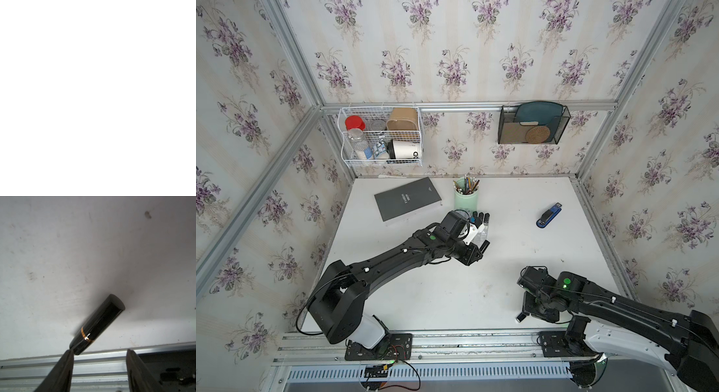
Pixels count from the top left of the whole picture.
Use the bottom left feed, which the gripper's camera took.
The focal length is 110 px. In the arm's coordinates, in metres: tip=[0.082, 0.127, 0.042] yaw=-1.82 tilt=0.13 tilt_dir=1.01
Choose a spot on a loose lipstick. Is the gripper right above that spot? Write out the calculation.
Loose lipstick: pixel (97, 323)
Spot straight below the gripper: (101, 337)
Offset right in the picture ≈ -0.004 m
Offset up in the picture ≈ 0.016 m
Picture right, in the arm's axes = (cos(yaw), sin(yaw)) = (cos(-1.82), sin(-1.82)) = (-0.247, -0.969)
Picture up, in the arm's axes = (-sin(yaw), cos(yaw)) = (0.969, -0.247)
Move = offset right × picture right + offset up × picture up = -0.004 × (-0.247, -0.969) + 0.016 × (0.969, -0.247) = (0.016, 0.000) m
New position = tip + move = (0.082, 0.127) + (0.016, 0.000) = (0.098, 0.127) m
Length of the move = √(0.016² + 0.000²) = 0.016 m
Lined up (within 0.02 m)? 0.016 < 0.02, so yes
